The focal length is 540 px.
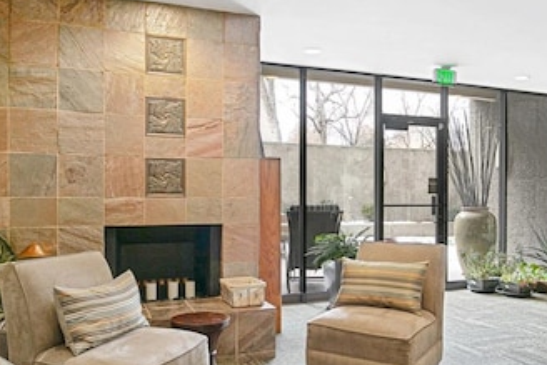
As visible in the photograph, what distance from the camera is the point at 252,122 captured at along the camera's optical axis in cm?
437

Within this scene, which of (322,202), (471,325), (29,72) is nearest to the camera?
(29,72)

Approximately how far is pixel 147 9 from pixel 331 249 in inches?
110

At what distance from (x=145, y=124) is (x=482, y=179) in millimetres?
4715

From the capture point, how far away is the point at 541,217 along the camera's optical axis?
735cm

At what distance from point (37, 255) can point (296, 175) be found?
3.00 m

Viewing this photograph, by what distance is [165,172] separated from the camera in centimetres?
416

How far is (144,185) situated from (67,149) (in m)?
0.59

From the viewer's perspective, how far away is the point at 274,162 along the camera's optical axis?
4471 mm

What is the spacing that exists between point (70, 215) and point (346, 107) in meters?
3.44

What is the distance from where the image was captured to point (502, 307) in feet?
18.4

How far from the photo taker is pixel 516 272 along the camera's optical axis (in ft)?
21.1

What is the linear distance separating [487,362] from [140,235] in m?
2.75

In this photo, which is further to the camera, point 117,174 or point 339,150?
point 339,150

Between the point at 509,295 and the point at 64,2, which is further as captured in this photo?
the point at 509,295

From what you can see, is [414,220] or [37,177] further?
[414,220]

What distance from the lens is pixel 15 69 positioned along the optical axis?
3809 mm

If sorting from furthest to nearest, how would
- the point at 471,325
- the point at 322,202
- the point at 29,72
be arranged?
the point at 322,202 → the point at 471,325 → the point at 29,72

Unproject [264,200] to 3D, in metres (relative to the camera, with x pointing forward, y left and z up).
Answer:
(4.46, 0.07, -0.15)

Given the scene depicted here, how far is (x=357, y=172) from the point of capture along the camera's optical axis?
6.24 meters

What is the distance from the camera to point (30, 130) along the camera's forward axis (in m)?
3.84

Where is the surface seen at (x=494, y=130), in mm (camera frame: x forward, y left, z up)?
(7171, -2972, 690)

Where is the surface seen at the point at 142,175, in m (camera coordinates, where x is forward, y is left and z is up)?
(4.10, 0.97, 0.05)
